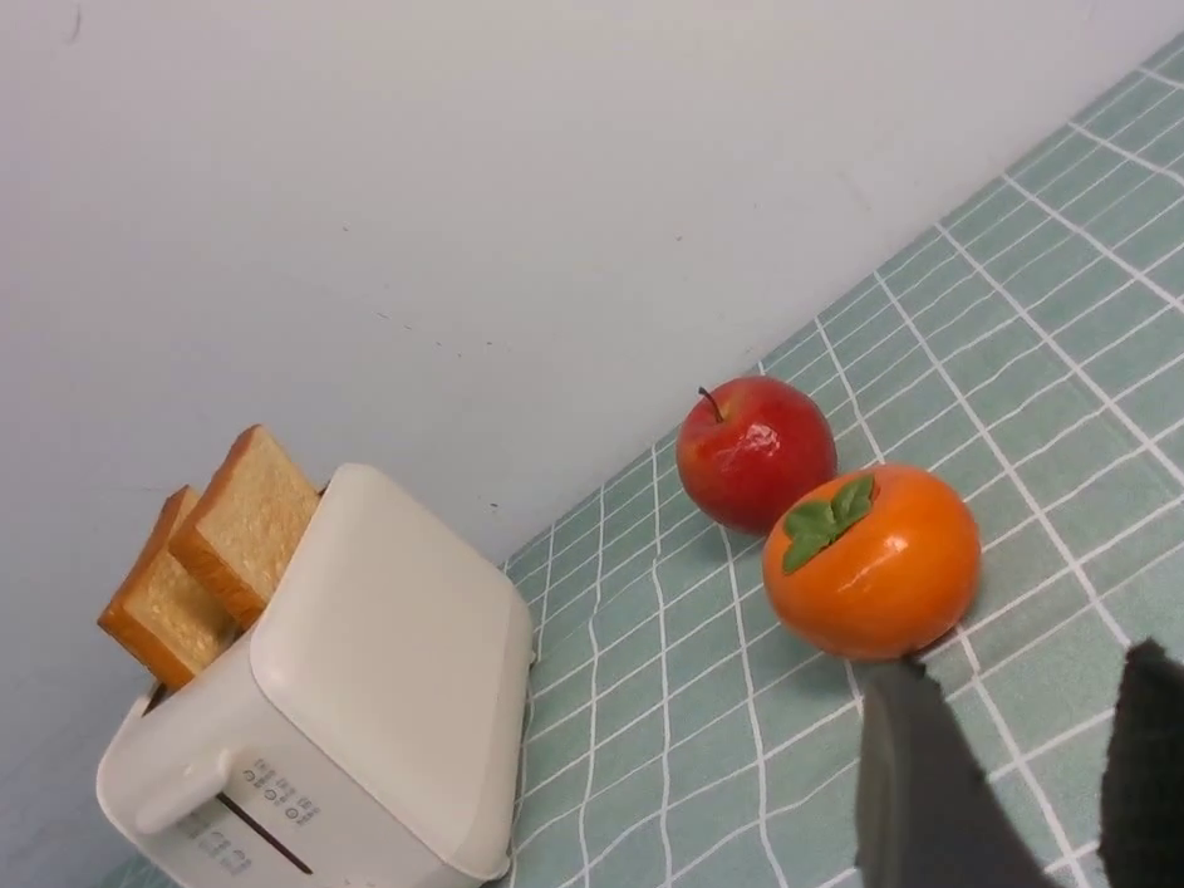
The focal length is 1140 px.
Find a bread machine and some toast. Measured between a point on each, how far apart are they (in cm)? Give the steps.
Bread machine: at (340, 715), depth ≈ 49.3 cm
Toast: at (214, 552), depth ≈ 53.1 cm
Gap in the image plane ≈ 9.5 cm
Depth gap = 53.1 - 49.3 = 3.8 cm
Distance = √(gap in the image plane² + depth gap²) = √(9.5² + 3.8²) = 10.2 cm
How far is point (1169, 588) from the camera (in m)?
0.385
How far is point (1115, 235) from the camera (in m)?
0.584
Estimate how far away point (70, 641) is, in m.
0.897
